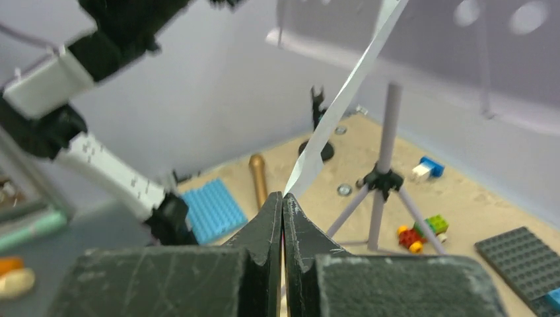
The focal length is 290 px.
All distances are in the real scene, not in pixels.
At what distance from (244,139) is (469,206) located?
2.230 ft

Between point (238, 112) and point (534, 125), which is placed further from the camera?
point (238, 112)

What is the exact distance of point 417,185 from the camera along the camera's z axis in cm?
77.2

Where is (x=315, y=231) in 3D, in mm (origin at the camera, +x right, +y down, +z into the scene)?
(9, 22, 90)

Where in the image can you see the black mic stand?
(327,152)

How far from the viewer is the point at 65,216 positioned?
30.29 inches

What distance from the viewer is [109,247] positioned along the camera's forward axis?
0.707 meters

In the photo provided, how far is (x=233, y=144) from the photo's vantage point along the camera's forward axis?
96.4cm

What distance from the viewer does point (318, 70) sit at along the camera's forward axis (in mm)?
978

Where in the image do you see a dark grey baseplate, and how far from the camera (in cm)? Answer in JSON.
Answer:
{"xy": [522, 251], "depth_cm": 57.5}

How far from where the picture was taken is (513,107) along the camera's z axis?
228mm

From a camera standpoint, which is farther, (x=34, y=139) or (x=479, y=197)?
(x=479, y=197)

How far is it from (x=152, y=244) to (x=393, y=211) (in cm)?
60.1

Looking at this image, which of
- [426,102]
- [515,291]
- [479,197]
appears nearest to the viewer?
[515,291]

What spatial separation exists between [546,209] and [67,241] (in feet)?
3.853

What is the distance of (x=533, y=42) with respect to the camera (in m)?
0.207

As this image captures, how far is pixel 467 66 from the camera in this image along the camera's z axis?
249 millimetres

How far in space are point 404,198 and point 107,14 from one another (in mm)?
478

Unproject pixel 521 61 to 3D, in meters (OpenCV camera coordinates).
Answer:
(0.181, -0.078, 0.217)
